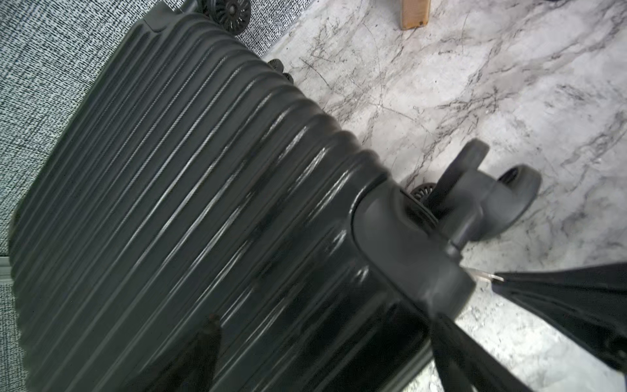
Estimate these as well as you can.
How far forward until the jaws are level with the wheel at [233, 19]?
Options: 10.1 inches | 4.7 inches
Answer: 10.1 inches
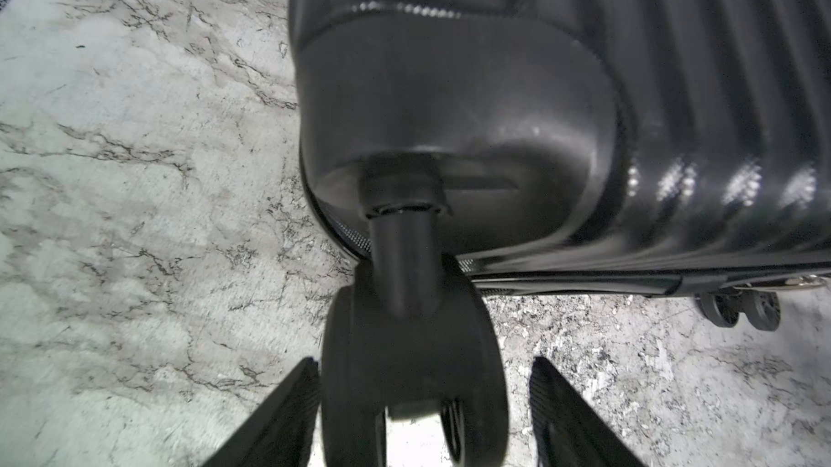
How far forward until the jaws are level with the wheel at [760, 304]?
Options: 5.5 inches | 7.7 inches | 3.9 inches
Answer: 5.5 inches
